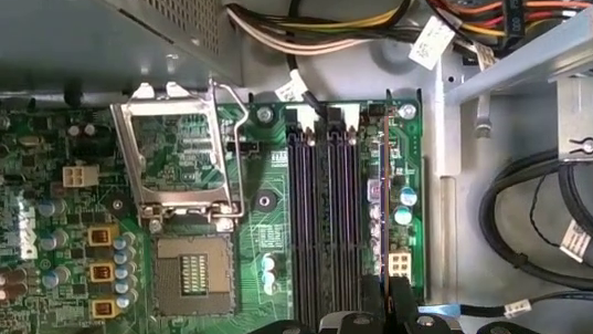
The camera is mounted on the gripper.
(1) Does the open processor socket have a width larger than 7 cm? True or false?
Solution: False
(2) How far off is the open processor socket from whoever took this picture?
Solution: 22.1 cm
